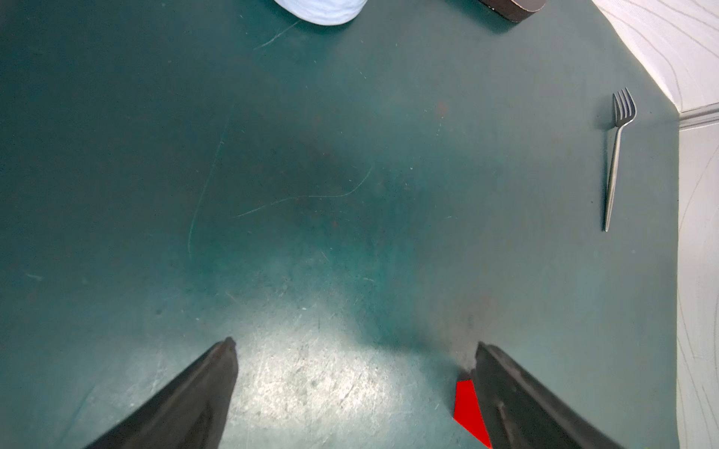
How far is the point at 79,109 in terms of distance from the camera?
0.419ft

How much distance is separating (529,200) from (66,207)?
0.394 metres

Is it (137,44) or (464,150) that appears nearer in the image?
(137,44)

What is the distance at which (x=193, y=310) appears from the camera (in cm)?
14.7

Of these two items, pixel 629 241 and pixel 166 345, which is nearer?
pixel 166 345

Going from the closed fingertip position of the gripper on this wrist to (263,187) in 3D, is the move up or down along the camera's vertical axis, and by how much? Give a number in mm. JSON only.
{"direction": "up", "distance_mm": 70}

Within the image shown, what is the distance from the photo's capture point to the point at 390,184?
21.3cm

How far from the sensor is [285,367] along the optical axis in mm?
169

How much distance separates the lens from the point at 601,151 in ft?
1.290

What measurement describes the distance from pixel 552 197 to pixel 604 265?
0.542 ft

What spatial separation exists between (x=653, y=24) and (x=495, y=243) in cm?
49.4

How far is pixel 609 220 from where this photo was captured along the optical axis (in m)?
0.392

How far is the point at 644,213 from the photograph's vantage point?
46.3cm

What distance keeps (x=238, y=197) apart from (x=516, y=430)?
0.548ft

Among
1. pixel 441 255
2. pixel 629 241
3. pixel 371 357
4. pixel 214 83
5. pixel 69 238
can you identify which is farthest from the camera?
pixel 629 241

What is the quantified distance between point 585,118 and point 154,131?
51.8 centimetres

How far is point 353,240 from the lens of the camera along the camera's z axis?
0.195m

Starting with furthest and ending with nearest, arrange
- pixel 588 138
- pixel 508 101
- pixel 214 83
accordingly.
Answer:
pixel 588 138 > pixel 508 101 > pixel 214 83

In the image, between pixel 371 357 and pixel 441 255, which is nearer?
pixel 371 357

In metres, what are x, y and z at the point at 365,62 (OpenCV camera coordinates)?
(0.007, -0.119, 0.206)

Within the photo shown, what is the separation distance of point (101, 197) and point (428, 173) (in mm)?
225

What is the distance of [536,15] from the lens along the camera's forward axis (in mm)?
322

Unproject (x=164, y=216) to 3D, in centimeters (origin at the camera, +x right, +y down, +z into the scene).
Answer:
(-10.8, -0.1, 14.2)

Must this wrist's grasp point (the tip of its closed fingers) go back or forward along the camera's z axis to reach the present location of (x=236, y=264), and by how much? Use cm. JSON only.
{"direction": "forward", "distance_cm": 6.3}

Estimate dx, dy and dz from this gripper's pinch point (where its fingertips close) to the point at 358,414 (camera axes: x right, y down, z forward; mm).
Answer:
(1, 90, 97)

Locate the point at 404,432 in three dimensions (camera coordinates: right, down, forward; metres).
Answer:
(0.040, 0.168, 0.210)

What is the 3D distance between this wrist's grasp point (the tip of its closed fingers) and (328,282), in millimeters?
92
